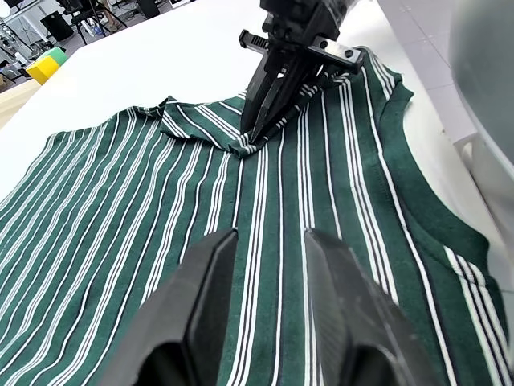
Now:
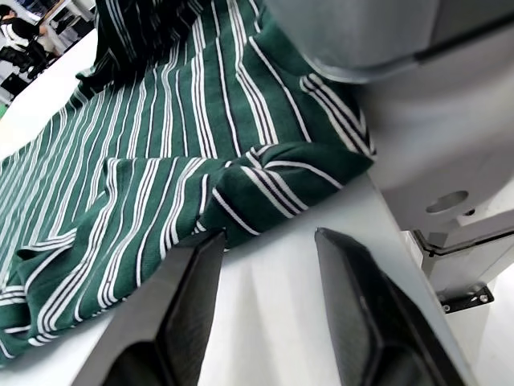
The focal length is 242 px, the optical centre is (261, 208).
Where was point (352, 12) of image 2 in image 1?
moved
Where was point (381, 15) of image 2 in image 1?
moved
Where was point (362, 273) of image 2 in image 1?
on the gripper
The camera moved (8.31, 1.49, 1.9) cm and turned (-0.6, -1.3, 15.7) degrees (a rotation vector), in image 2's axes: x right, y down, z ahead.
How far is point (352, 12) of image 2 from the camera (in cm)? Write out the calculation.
Same point in image 1: it moved, so can't triangulate
Depth ~ 6.4 cm
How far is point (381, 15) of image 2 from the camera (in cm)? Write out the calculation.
Same point in image 1: it moved, so can't triangulate
Depth ~ 6.1 cm
